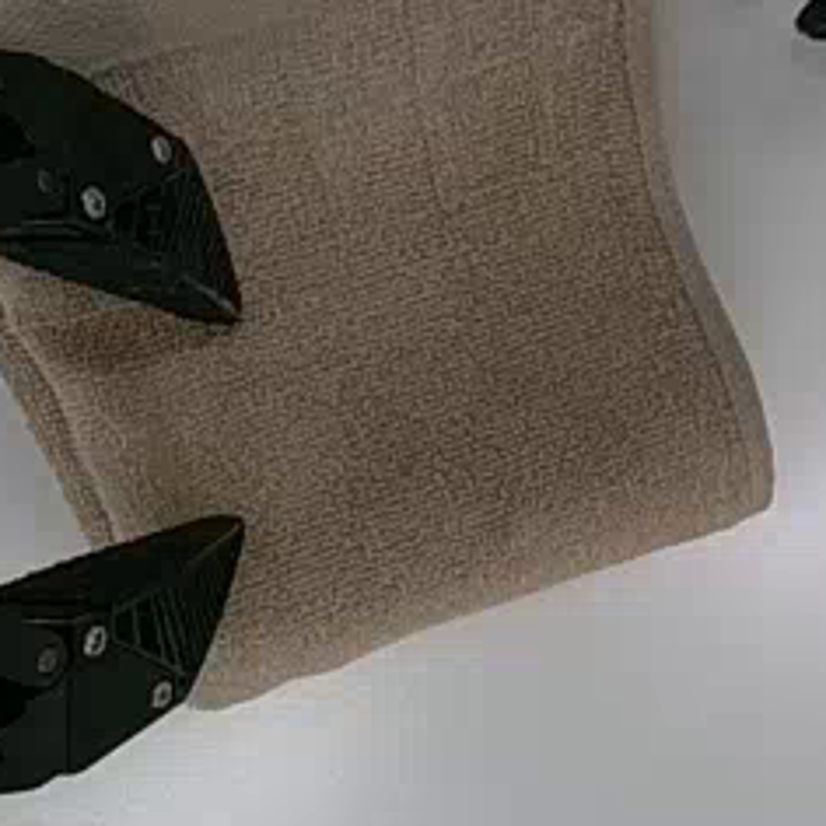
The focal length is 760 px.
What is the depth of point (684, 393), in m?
0.216
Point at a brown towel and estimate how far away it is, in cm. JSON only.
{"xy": [467, 421], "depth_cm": 21.0}
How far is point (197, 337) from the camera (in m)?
0.202
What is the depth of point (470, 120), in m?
0.208
